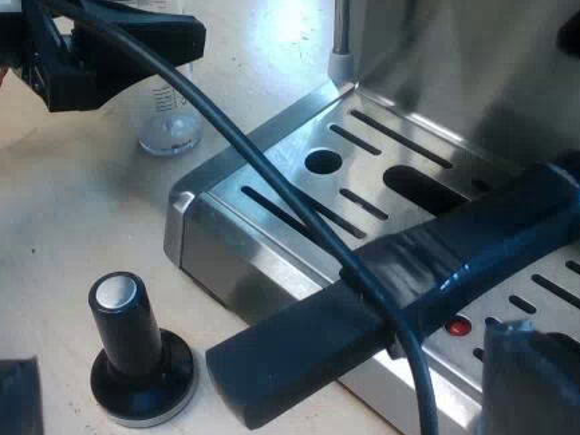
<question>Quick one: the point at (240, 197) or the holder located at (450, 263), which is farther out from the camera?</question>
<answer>The point at (240, 197).</answer>
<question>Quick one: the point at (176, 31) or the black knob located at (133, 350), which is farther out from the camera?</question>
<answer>The point at (176, 31).</answer>
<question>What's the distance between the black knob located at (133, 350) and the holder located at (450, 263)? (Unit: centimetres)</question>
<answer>17.9 cm.</answer>
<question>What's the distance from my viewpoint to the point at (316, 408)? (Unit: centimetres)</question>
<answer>37.9 cm.</answer>
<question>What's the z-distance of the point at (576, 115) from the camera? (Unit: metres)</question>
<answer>0.358 m.</answer>
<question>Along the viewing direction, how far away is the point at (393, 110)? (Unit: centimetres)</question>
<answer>43.7 cm.</answer>
